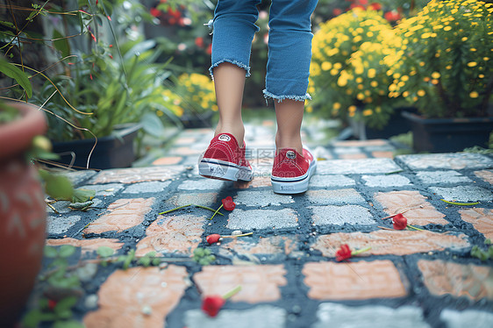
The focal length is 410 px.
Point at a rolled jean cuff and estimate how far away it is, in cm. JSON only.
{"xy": [286, 96], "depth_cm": 72.9}
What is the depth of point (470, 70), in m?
0.954
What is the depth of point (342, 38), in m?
1.454
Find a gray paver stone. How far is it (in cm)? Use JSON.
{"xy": [356, 167], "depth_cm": 92.9}
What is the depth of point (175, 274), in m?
0.538
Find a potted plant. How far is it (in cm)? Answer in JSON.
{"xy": [354, 67], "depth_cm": 140.0}
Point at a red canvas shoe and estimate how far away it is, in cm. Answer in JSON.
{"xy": [225, 160], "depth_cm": 71.7}
